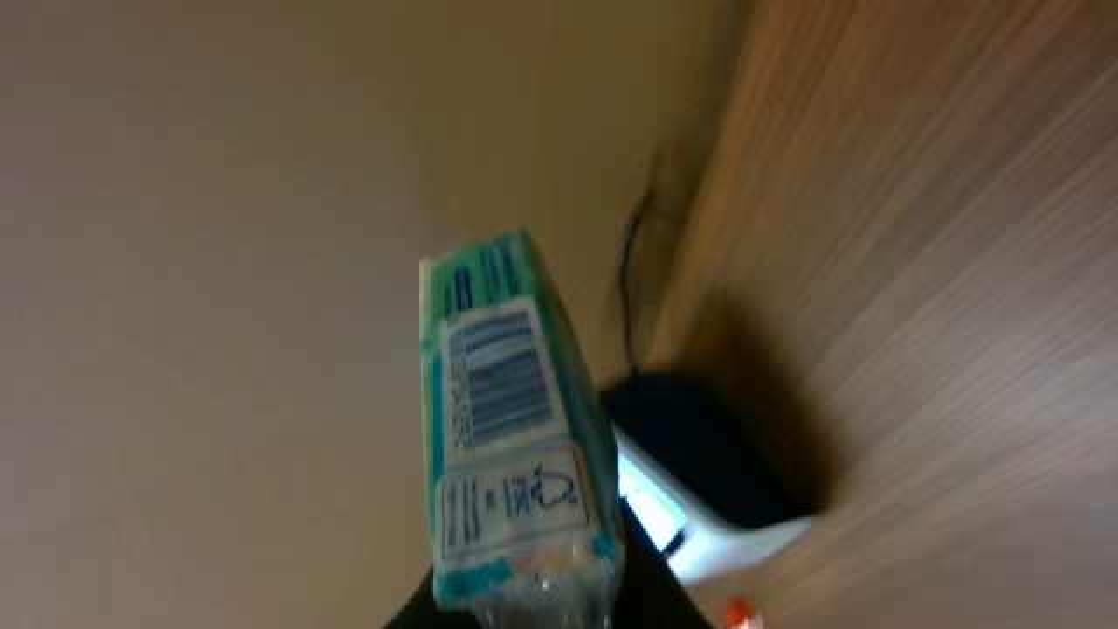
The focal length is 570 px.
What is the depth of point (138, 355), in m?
0.23
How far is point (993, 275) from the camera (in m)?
0.17
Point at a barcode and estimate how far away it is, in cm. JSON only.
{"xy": [498, 385], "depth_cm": 7.9}
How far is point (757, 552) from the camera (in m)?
0.30
